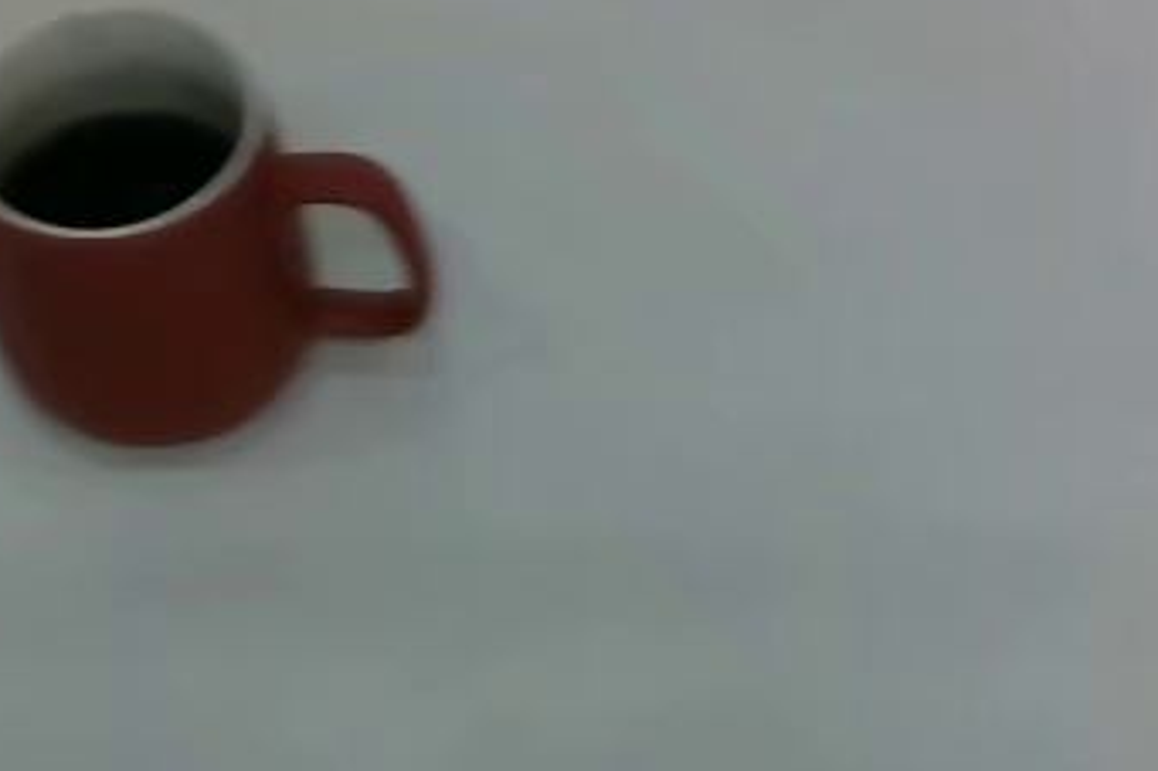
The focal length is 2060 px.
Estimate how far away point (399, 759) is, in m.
0.46
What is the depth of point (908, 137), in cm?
54.9
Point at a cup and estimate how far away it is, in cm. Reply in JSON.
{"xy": [147, 287], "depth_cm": 47.0}
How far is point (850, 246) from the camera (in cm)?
53.3
